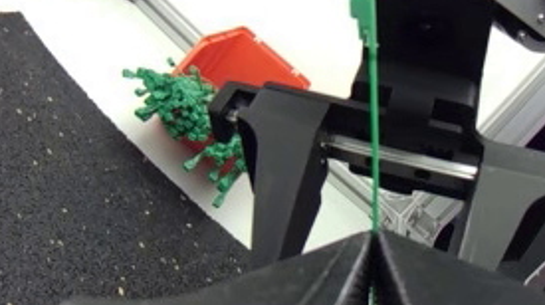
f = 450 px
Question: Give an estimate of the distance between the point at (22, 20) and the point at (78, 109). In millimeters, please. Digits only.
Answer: 152

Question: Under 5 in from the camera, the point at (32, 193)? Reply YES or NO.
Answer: NO

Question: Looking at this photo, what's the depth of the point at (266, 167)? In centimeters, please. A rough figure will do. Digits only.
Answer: 16

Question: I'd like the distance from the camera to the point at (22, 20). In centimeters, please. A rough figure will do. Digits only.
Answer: 47

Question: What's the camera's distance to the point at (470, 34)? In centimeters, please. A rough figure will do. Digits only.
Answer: 14

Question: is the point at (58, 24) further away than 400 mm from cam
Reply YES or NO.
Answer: YES

